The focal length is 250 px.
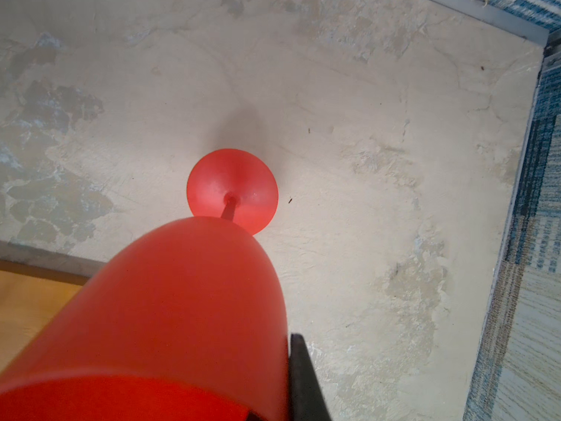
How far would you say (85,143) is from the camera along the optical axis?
0.235 metres

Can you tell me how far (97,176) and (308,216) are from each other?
207mm

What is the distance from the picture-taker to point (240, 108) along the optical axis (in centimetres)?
25.4

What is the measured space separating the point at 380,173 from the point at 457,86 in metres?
0.137

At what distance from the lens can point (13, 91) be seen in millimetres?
223

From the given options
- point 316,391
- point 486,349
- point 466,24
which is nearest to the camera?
point 316,391

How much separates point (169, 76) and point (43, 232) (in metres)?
0.176

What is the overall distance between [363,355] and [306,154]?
232 mm

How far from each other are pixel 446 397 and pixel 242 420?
1.227ft

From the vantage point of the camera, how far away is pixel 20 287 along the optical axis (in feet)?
0.713

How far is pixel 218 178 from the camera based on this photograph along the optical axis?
0.184 meters

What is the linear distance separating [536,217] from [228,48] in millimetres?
449

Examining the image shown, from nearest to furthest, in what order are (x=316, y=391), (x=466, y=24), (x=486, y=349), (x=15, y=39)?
(x=316, y=391), (x=15, y=39), (x=466, y=24), (x=486, y=349)

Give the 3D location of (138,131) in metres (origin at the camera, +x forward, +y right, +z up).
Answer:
(0.241, -0.134, 0.070)

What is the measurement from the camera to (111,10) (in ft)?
0.756

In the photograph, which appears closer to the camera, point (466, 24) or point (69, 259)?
point (69, 259)

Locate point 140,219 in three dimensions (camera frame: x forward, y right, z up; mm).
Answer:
(247, -135, -8)

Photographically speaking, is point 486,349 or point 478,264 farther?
point 486,349

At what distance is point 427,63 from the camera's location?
283 mm

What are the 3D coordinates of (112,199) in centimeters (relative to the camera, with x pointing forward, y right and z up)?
(24.2, -15.8, 1.0)

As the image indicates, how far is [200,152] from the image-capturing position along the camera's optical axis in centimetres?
25.1

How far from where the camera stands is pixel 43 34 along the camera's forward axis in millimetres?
224

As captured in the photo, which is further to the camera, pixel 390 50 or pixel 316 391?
pixel 390 50
